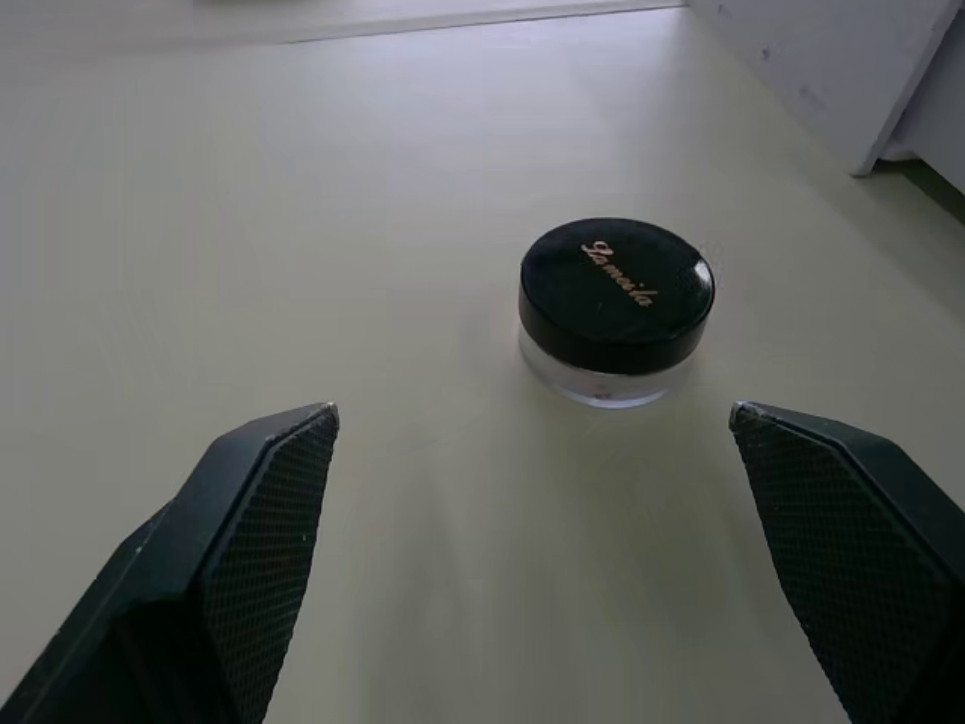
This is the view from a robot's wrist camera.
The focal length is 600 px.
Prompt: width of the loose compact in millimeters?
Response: Close to 48 millimetres.

